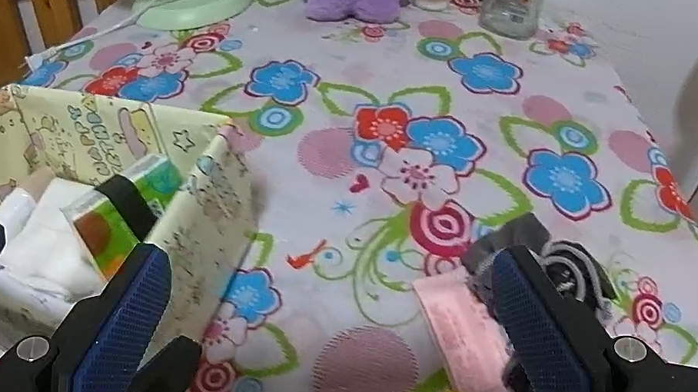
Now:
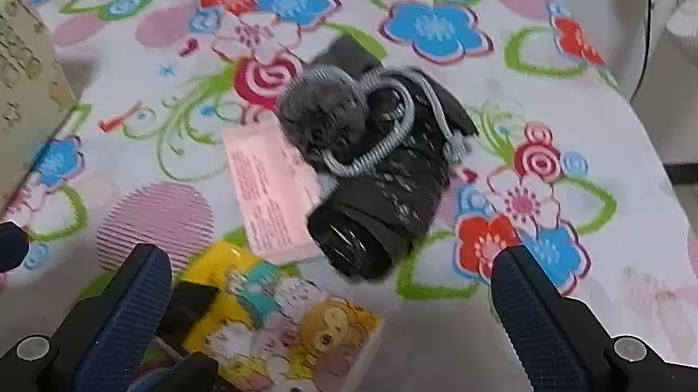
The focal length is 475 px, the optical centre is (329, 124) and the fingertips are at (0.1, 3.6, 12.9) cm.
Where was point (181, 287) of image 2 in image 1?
out of view
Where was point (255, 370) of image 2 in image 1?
out of view
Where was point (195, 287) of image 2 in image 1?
out of view
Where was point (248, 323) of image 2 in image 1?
out of view
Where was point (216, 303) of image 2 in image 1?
out of view
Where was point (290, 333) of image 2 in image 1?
out of view
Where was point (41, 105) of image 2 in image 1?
[238, 243]
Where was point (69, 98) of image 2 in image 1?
[251, 228]
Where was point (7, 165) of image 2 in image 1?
[209, 303]
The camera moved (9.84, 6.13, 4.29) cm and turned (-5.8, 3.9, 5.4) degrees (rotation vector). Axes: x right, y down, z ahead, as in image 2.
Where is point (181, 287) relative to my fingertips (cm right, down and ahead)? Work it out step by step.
Match in image 1: out of view, so can't triangulate
Estimated depth: about 16.4 cm
Right of the camera: about -5.5 cm
Down from the camera: about 6.1 cm
From the fingertips = (right, down, depth) - fingertips = (-5.5, 6.1, 16.4) - (0.1, 3.6, 12.9) = (-5.6, 2.5, 3.5) cm
Between the fingers? no
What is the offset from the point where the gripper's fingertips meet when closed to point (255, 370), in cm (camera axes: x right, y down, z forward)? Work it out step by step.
Match in image 1: out of view, so can't triangulate
Estimated depth: about 14.0 cm
Right of the camera: about -2.4 cm
Down from the camera: about 8.1 cm
From the fingertips = (right, down, depth) - fingertips = (-2.4, 8.1, 14.0) - (0.1, 3.6, 12.9) = (-2.5, 4.5, 1.1) cm
Between the fingers? no
